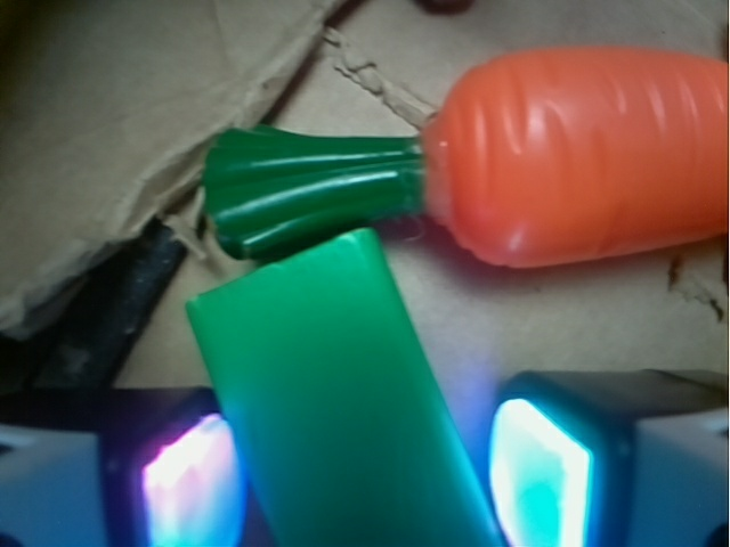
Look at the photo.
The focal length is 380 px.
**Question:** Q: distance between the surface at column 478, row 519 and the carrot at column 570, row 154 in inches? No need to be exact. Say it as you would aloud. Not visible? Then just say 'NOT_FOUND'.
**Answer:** Two inches.

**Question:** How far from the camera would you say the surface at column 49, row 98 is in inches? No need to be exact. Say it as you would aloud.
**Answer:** Three inches.

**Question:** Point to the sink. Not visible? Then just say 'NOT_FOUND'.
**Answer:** NOT_FOUND

